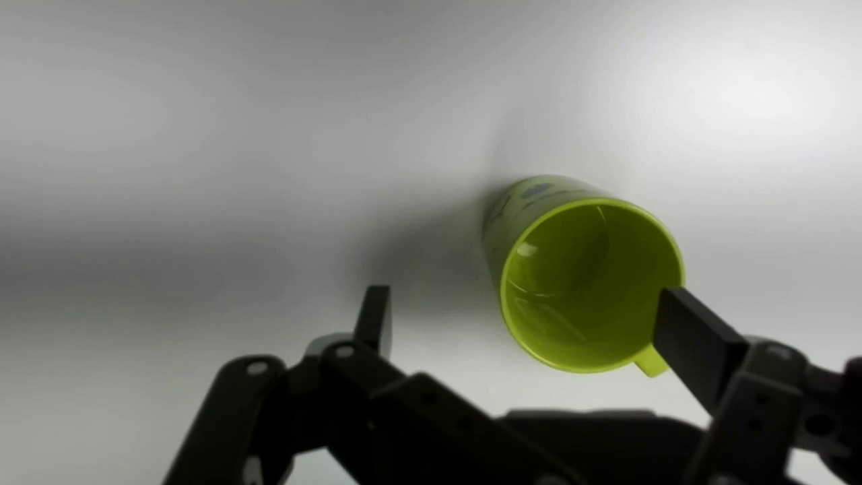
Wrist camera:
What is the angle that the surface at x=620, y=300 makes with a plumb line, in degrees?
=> 3
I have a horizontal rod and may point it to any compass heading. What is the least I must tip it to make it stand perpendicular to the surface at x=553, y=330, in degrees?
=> 3
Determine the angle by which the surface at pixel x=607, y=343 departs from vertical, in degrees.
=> 0
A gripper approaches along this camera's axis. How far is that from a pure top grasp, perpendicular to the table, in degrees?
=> 16
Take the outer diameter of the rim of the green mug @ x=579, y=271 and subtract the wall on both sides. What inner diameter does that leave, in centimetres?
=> 8.3
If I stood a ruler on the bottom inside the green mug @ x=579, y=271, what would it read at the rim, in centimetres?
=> 9.0
